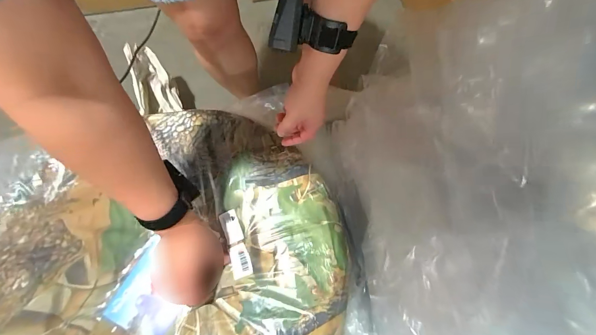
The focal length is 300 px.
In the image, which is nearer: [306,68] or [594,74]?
[594,74]

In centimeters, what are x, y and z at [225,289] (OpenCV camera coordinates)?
(-10.8, 18.4, 44.6)

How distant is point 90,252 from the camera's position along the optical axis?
45.6 cm

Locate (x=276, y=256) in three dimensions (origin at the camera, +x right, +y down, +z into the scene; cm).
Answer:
(-3.2, 13.4, 44.8)

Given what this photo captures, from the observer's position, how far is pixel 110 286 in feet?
1.455

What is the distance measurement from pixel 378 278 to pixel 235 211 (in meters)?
0.235

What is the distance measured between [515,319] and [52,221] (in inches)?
23.06

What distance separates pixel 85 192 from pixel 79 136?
281 millimetres

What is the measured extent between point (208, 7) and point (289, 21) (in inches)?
10.07

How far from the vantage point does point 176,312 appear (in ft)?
1.412

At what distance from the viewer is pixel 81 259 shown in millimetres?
456

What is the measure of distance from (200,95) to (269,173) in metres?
0.730

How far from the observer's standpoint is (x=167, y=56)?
1.038m

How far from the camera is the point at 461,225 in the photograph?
25.1 cm

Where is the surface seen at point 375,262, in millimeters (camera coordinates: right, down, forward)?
(108, 133, 414)

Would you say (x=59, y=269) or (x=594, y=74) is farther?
(x=59, y=269)

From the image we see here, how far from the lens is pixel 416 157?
1.090ft

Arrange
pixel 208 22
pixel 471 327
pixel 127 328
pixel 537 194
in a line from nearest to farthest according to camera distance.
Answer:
pixel 537 194, pixel 471 327, pixel 127 328, pixel 208 22

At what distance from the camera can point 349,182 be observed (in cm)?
49.1

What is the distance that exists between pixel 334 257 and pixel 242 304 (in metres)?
0.152

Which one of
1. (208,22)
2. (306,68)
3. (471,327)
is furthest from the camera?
(208,22)

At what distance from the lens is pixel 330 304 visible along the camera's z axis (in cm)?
42.3

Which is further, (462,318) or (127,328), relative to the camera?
(127,328)
